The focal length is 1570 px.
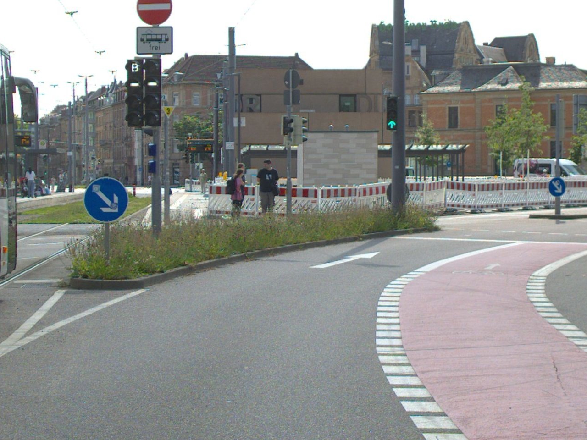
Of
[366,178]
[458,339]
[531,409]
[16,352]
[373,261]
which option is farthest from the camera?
[366,178]

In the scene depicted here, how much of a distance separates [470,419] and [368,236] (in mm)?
23178

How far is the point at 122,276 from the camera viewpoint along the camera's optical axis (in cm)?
2045

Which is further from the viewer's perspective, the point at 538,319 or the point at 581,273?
the point at 581,273

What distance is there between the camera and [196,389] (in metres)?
11.3

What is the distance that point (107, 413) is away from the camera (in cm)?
1016

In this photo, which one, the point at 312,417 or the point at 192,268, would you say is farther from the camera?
the point at 192,268

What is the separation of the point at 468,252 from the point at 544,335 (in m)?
14.6

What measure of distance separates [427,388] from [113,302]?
24.1ft

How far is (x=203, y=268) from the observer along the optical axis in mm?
23082

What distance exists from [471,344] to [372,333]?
1.18m

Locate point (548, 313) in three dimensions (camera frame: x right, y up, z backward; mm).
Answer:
(2920, -1067, -18060)

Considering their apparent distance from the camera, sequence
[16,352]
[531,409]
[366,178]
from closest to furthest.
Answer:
1. [531,409]
2. [16,352]
3. [366,178]

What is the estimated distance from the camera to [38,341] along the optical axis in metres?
14.4

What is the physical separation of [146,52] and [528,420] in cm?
1556

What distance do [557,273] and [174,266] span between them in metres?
6.73

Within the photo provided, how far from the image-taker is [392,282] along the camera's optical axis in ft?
73.6

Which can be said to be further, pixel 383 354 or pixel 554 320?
pixel 554 320

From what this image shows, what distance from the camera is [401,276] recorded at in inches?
935

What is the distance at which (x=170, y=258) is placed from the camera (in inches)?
848

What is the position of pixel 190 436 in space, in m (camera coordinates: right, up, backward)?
(-0.62, -1.28, -9.36)

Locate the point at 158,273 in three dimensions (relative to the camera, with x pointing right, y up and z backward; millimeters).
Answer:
(-1814, -714, -21083)

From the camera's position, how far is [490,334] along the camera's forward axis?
15.7 m
